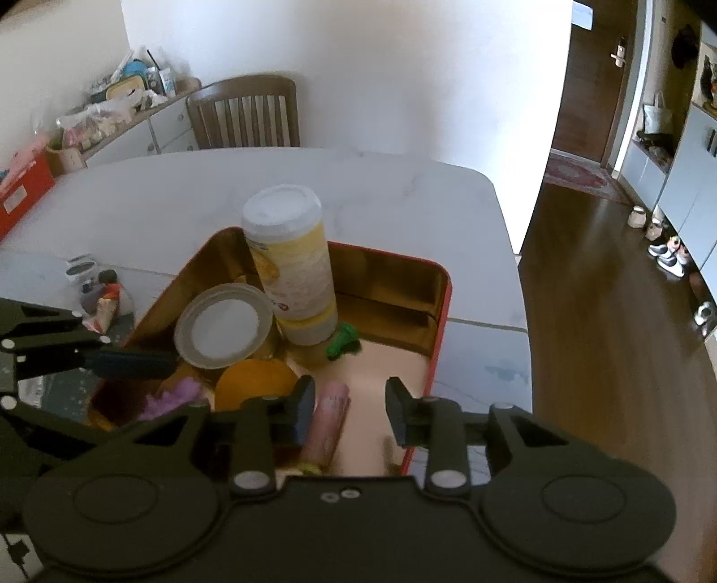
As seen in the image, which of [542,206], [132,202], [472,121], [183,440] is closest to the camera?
[183,440]

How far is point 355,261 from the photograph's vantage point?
0.234 meters

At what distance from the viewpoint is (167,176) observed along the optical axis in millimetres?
478

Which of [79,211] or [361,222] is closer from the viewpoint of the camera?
[361,222]

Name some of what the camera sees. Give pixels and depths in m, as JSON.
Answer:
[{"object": "canister", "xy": [291, 265], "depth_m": 0.180}, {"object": "pink roll", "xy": [327, 424], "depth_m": 0.189}]

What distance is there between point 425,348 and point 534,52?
1036mm

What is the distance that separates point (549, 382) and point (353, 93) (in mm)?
1190

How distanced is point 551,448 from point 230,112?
1317 millimetres

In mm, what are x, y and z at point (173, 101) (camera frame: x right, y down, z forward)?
(-628, -729, 896)

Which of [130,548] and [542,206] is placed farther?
[542,206]

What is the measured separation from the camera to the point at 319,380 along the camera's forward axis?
23.1cm

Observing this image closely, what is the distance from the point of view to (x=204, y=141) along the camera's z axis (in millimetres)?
1099

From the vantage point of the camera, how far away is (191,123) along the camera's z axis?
1.029 m

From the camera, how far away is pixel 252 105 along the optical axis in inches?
39.37

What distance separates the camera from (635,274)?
1.308 m

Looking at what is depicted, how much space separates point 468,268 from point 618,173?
282.4 cm

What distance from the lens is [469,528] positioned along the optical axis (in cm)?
4.3

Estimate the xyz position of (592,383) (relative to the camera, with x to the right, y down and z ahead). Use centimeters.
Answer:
(89.3, 28.2, 97.5)
